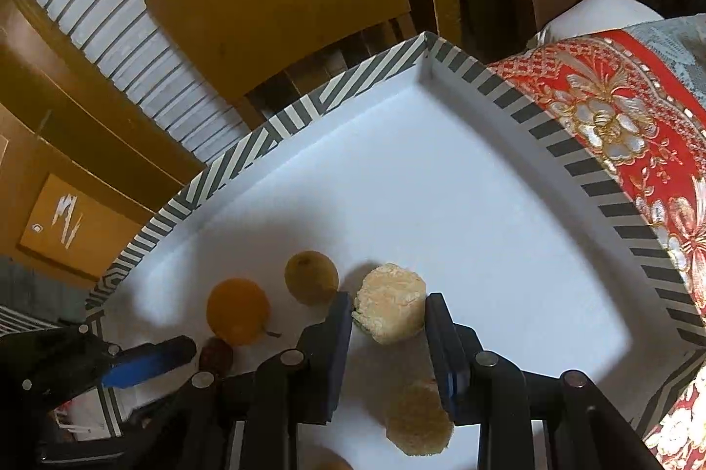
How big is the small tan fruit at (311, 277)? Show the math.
Actual size ~ 2.5 cm
Edges: (308, 250), (315, 305)
Size in pixels = sqrt((315 - 308)**2 + (305 - 250)**2) = 55 px
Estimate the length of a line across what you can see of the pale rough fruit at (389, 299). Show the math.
Actual size ~ 3.4 cm
Edges: (385, 344), (393, 264)
Size in pixels = sqrt((393 - 385)**2 + (344 - 264)**2) = 80 px
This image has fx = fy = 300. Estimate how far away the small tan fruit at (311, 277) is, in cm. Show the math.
Depth = focal length * actual size / size in pixels = 300 * 2.5 / 55 = 13.6 cm
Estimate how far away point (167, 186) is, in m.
0.530
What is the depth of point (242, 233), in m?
0.170
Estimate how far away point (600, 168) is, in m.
0.101
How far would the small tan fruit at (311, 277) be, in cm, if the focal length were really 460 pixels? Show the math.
Depth = focal length * actual size / size in pixels = 460 * 2.5 / 55 = 20.9 cm
